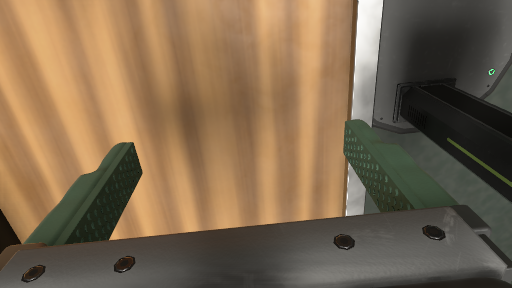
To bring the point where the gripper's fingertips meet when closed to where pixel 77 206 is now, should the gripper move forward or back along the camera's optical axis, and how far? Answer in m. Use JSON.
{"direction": "back", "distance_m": 0.053}

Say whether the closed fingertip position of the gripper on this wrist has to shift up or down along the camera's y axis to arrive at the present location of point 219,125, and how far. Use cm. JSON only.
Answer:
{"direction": "up", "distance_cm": 2.2}

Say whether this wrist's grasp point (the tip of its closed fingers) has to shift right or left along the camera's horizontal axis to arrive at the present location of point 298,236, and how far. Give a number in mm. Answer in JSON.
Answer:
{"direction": "right", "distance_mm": 18}

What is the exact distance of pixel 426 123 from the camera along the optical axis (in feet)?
2.682

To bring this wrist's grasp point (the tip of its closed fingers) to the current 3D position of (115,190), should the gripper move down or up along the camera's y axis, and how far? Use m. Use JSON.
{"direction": "down", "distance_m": 0.019}

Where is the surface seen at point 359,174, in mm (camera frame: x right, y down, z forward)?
(50, 15, 145)

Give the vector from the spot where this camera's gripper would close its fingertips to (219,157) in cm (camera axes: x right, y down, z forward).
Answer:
(-3.3, 1.4, 17.9)

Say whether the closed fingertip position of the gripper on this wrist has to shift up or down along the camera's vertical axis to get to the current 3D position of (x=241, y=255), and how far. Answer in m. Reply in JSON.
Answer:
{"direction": "down", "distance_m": 0.023}

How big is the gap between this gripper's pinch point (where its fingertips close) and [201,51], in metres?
0.160

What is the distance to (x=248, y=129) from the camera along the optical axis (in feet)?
1.078

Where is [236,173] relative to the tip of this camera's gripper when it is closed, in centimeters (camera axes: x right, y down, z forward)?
(-1.5, 3.3, 19.0)

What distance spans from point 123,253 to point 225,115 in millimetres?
254

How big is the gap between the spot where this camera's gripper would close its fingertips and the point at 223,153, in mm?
179

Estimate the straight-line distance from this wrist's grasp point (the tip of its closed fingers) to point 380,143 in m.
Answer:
0.070

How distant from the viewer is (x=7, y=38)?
274 mm

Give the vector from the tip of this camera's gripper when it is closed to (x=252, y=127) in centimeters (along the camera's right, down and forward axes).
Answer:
(0.4, -2.0, 16.4)

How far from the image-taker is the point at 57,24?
0.890ft

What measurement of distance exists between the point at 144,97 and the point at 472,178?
5.288 feet

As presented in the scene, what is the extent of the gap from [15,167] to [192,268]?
1.204 feet

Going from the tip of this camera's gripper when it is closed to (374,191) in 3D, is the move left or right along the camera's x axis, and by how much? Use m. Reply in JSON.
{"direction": "right", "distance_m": 0.058}
